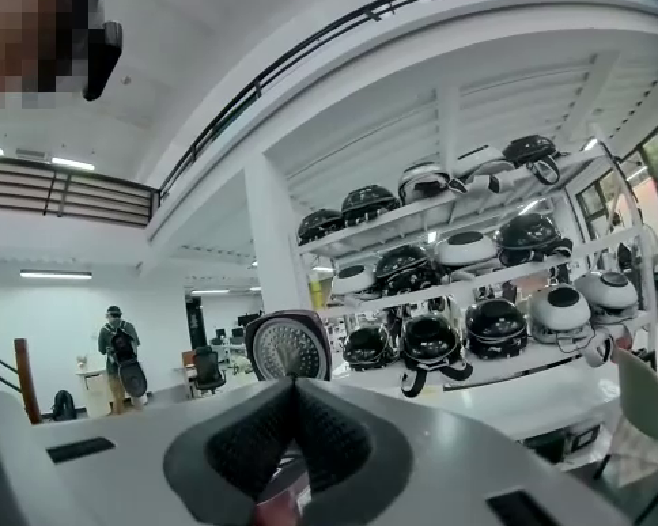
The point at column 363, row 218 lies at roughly 112cm from the camera.
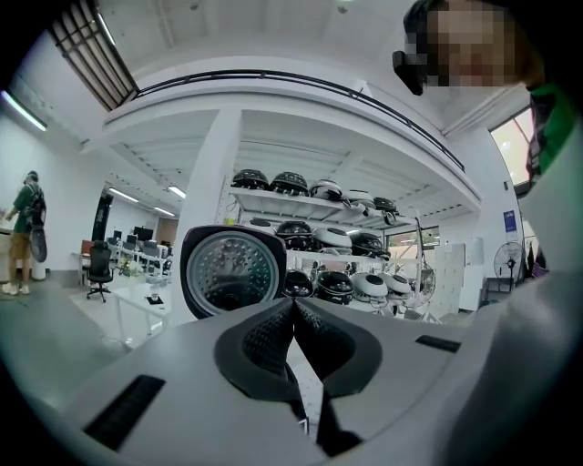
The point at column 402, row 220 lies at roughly 117cm from the camera.
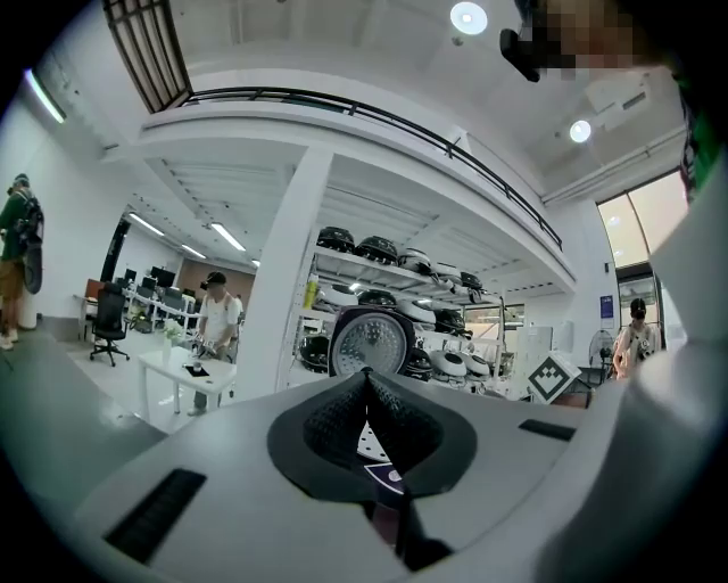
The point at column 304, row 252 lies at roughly 109cm from the camera.
